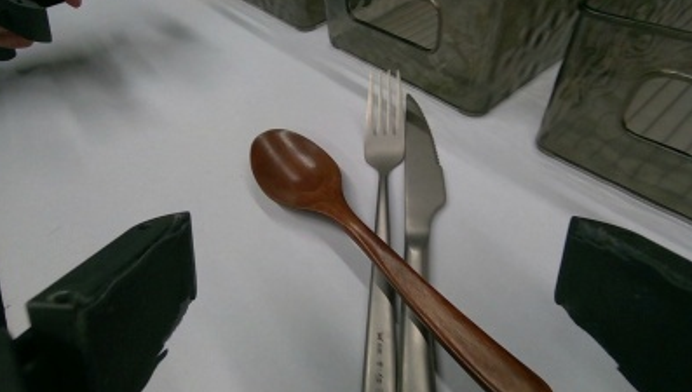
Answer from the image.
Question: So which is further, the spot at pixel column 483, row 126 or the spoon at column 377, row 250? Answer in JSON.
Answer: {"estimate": "spot at pixel column 483, row 126"}

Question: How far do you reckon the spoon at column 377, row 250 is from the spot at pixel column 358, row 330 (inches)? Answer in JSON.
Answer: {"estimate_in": 1.3}

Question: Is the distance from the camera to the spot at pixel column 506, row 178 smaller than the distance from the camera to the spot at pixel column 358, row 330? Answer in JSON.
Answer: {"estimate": false}

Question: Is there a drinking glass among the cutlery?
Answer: No.

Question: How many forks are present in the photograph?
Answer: One fork.

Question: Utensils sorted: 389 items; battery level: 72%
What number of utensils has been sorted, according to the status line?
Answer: 389 items.

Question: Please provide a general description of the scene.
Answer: Several pieces of cutlery lie on a white surface, with a brown wooden utensil resting across metal ones. Translucent, greyish containers stand behind them. The dark jaws of a gripper are visible at the left and right edges.

